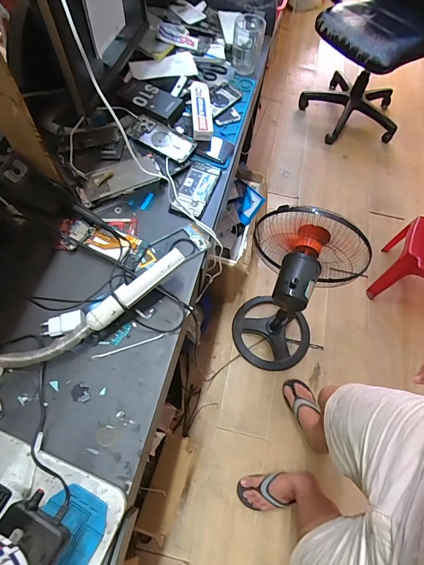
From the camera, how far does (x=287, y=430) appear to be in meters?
1.260

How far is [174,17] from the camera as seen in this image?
981mm

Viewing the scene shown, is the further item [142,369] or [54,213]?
[54,213]

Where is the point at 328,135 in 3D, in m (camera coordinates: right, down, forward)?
(0.678, -0.858, 1.957)

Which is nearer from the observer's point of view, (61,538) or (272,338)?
(61,538)

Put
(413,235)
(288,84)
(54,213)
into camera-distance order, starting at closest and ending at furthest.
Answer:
(54,213), (413,235), (288,84)

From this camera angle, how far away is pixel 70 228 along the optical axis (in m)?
0.665

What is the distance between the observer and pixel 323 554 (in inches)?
22.55

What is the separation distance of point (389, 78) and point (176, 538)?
239.0cm

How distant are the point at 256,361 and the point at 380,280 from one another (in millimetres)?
606

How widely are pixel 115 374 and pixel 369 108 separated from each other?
2134mm

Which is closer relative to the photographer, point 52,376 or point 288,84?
point 52,376

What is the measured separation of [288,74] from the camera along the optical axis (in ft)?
7.382

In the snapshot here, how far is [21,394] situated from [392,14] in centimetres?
229.5

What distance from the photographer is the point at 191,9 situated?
40.33 inches

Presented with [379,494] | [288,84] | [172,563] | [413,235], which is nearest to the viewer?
[379,494]

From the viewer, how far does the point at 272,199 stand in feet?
5.738

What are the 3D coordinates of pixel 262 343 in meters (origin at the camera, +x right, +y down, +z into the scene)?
(0.206, 0.252, 1.374)

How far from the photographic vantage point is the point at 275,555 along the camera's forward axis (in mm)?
1079

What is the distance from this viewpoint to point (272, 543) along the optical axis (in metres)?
1.097

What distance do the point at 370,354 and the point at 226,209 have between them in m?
0.854

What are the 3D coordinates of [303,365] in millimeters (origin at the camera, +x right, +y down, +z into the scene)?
(376, 342, 1375)

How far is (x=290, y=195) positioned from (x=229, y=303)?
27.78 inches
